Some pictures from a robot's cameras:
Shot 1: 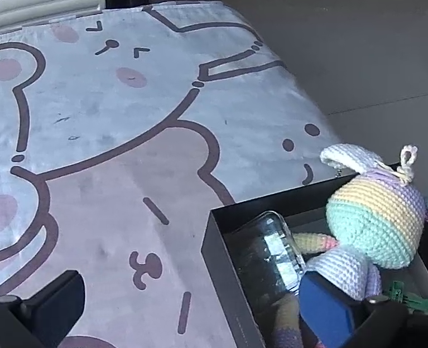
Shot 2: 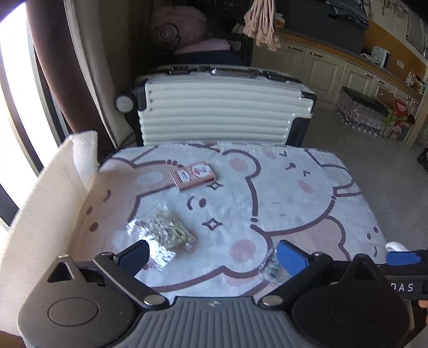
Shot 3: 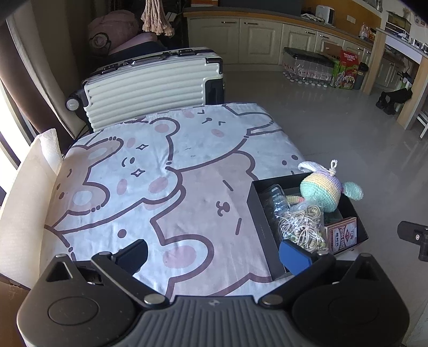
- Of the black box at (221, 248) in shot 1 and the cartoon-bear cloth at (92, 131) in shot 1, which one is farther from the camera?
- The cartoon-bear cloth
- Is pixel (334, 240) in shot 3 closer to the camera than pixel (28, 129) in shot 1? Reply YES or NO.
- YES
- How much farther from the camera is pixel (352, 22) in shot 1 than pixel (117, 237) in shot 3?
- 24.6 inches
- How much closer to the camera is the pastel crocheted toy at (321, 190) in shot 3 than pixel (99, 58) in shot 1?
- 7.2 inches
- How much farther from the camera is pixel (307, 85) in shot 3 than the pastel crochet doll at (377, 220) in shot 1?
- 36.0 inches
